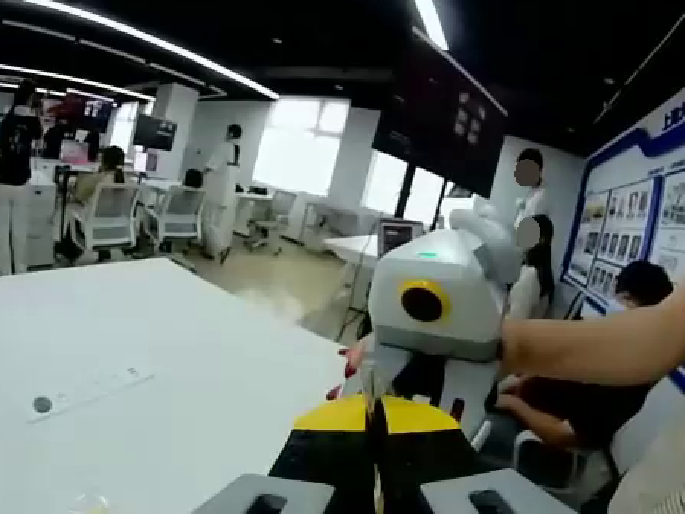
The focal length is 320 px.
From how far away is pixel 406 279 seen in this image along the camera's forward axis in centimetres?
15.7

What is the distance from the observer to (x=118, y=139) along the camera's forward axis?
5284 mm

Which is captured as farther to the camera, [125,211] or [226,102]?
[226,102]

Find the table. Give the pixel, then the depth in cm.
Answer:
[168, 398], 47.2 cm

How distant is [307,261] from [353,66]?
290.3 centimetres

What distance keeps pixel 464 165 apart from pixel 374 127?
4473mm

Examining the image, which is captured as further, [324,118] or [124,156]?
[324,118]

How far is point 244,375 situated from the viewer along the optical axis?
0.613 meters

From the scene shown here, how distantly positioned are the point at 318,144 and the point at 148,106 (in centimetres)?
387.8

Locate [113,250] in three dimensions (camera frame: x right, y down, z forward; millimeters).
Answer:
(-2179, -36, 2499)

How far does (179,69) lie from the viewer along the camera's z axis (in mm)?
4727

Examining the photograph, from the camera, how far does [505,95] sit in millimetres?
3100

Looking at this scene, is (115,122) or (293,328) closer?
(293,328)

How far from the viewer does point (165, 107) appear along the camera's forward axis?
525.1 centimetres

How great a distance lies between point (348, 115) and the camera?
5158 mm

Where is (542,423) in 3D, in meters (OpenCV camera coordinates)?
(0.564, 0.495, 0.715)

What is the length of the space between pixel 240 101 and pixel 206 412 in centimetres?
667.7

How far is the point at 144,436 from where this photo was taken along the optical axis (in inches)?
14.45

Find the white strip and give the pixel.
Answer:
[89, 392]
